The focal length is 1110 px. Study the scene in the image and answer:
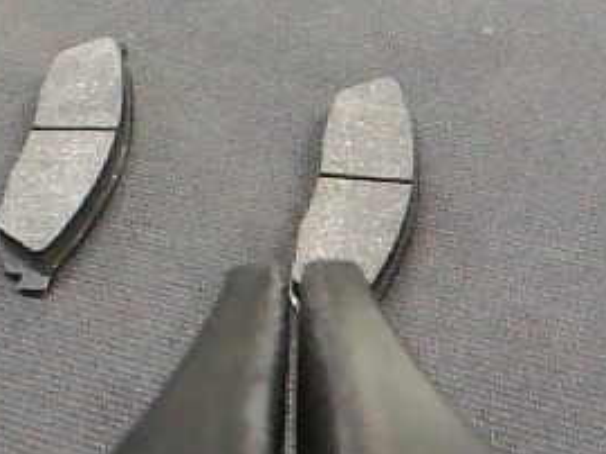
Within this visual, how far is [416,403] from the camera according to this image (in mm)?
95

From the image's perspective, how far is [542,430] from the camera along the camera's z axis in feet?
1.114

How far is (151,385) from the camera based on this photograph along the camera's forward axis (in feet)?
1.165

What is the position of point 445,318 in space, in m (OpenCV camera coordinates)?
(0.045, 0.028, 0.363)

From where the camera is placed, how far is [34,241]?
0.374 m

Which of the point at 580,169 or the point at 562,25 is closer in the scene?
the point at 580,169

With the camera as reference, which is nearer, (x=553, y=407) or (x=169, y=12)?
(x=553, y=407)

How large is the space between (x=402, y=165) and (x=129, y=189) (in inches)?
3.91

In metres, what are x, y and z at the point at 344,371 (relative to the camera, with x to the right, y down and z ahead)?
(0.004, 0.013, 0.101)

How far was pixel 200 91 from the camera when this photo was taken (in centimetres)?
42.9

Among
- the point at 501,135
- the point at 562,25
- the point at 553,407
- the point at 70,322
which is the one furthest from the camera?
the point at 562,25

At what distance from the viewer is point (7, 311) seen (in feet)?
1.228

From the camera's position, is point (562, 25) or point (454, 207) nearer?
point (454, 207)

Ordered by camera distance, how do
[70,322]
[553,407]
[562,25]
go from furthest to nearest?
[562,25]
[70,322]
[553,407]

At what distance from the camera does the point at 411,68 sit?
43.0 centimetres

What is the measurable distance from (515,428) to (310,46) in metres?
0.174

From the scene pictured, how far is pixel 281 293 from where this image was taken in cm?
11.8

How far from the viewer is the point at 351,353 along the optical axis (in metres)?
0.104

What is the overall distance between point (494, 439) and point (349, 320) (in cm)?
23.9

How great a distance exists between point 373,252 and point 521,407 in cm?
6.4

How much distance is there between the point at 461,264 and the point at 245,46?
0.434 feet

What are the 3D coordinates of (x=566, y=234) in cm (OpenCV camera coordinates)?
(8.8, 0.2, 37.9)

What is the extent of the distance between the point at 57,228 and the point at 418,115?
13.8cm
